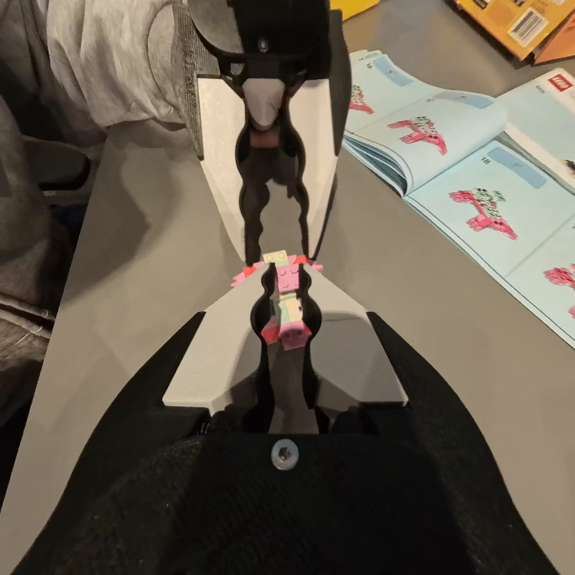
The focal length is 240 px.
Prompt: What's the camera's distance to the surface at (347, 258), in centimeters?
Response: around 19.4 centimeters

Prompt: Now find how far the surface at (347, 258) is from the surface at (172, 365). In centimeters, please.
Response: around 15.4 centimeters

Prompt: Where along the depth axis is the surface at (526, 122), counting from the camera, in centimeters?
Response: around 24.8 centimeters

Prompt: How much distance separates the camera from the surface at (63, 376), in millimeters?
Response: around 160 millimeters

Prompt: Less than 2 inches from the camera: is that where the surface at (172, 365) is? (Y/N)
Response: N

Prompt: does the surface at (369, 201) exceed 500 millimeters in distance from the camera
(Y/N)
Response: N

